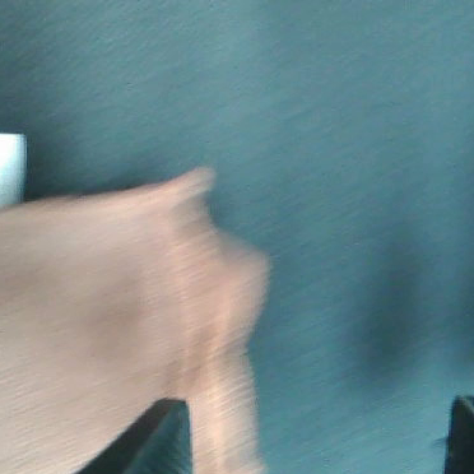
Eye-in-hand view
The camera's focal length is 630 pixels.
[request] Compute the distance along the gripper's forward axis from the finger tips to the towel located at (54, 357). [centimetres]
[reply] Roughly 6.2 centimetres.
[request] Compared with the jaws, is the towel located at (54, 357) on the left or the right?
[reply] Left.
